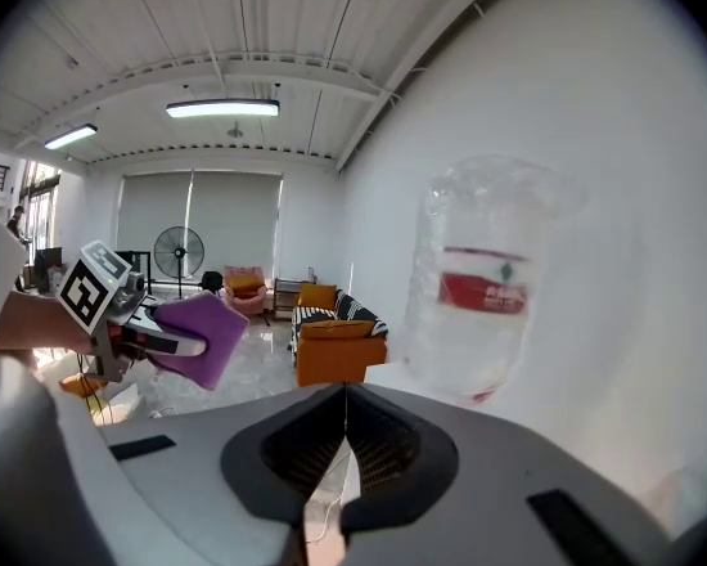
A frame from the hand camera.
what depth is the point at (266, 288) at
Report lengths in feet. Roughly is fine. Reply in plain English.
The point at (266, 288) appears at a camera distance of 9 feet.

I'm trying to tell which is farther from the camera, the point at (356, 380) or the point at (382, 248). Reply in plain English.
Between the point at (356, 380) and the point at (382, 248), the object deeper in the scene is the point at (382, 248).

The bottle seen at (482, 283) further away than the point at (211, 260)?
nope

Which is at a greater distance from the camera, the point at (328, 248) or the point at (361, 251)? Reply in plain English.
Looking at the point at (328, 248) and the point at (361, 251), the one further back is the point at (328, 248).

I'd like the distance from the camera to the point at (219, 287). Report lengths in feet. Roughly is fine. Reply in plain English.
Along the camera's viewing axis, the point at (219, 287) is 10 feet out.

